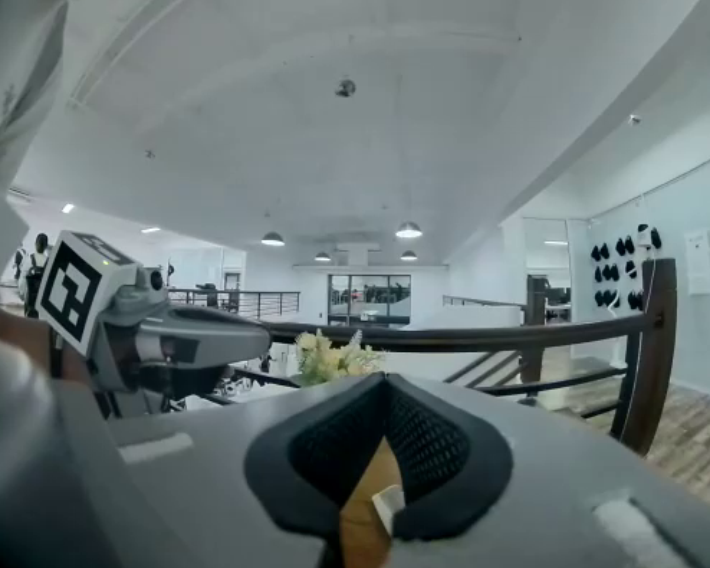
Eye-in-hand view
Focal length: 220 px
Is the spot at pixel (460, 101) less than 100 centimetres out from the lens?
no
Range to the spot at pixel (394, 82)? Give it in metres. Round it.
approx. 1.88 metres
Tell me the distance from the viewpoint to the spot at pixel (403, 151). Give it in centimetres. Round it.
approx. 310 centimetres
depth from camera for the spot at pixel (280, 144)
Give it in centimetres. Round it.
approx. 300 centimetres
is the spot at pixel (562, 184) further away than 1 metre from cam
yes
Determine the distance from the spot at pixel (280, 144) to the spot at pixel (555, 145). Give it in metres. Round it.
approx. 3.53 metres
